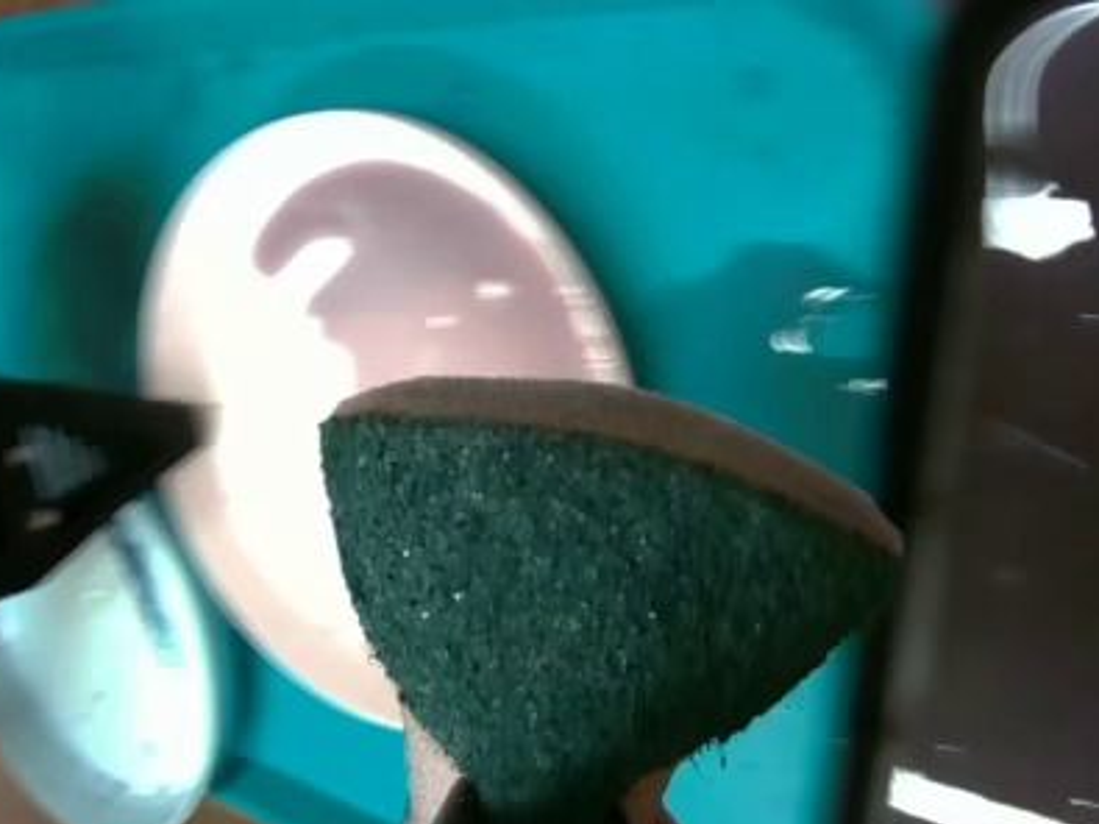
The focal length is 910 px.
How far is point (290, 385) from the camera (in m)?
0.300
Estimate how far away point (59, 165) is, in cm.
34.0
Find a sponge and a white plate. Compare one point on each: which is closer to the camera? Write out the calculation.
Sponge: at (613, 560), depth ≈ 7.8 cm
White plate: at (365, 265), depth ≈ 27.0 cm
Depths: 7.8 < 27.0
Answer: sponge
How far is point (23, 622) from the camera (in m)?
0.435
